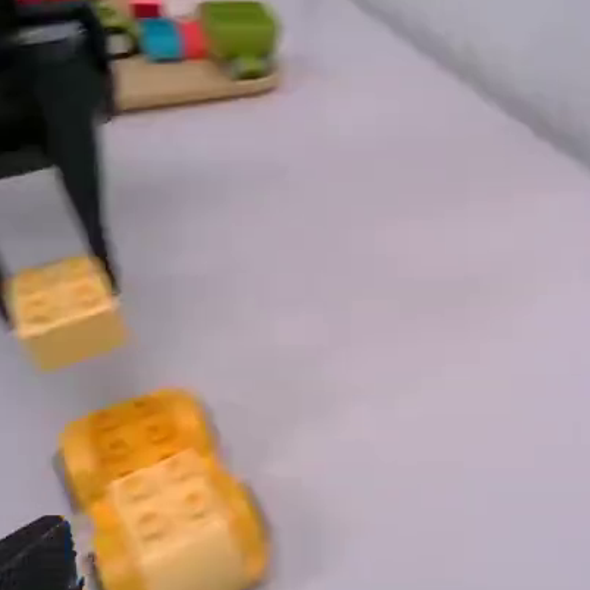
which closer to fingertip, the yellow car or the pale yellow plastic block seen at (60, 304)
Tell me briefly.
The answer is the yellow car.
